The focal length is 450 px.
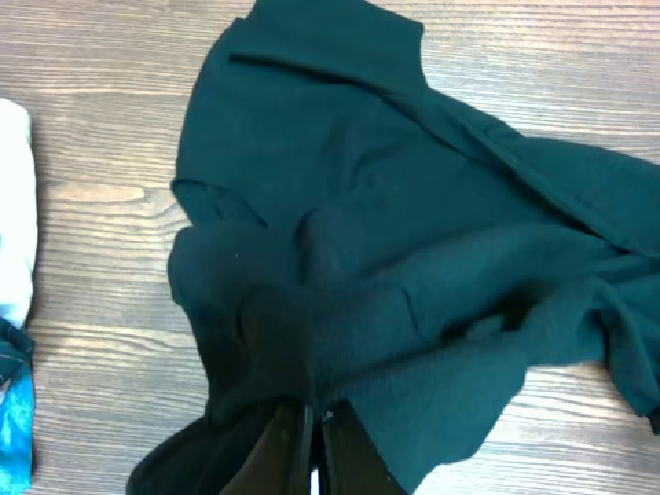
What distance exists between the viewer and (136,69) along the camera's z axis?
1.329ft

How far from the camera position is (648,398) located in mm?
384

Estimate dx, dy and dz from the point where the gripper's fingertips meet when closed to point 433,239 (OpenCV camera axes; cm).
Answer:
(9.3, -4.0, 29.4)

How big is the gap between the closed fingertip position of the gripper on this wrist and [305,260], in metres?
0.28

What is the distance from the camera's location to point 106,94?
400mm

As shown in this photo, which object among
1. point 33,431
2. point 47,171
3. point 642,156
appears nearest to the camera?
point 33,431

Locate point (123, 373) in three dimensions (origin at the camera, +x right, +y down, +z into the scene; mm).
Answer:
(-176, 107, 373)

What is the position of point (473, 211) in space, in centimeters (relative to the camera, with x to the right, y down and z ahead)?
(12.7, -3.2, 39.8)

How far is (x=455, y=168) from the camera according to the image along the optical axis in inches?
15.91

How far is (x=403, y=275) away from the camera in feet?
1.21

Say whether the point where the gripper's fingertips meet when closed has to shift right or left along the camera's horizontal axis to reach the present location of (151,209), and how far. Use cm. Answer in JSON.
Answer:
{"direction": "left", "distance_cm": 15.4}

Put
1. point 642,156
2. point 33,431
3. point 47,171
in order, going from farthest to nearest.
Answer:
point 642,156
point 47,171
point 33,431

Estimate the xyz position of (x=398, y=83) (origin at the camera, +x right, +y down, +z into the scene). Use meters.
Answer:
(0.061, -0.148, 0.403)

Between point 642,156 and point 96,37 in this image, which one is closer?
point 96,37

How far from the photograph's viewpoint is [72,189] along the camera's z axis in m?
0.39

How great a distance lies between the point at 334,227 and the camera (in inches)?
15.08

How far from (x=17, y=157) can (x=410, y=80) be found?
1.096ft

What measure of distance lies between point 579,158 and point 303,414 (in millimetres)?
402

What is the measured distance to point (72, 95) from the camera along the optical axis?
398 mm

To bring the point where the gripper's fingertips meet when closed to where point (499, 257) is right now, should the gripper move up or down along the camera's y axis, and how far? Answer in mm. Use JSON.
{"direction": "up", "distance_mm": 25}

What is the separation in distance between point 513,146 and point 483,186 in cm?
4.3

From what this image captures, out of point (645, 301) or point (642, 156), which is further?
point (642, 156)

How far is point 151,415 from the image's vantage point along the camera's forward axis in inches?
14.60

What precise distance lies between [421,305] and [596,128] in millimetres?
251

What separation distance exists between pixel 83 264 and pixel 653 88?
56.2cm

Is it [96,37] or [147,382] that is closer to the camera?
[147,382]

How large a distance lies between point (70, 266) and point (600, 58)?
1.750 feet
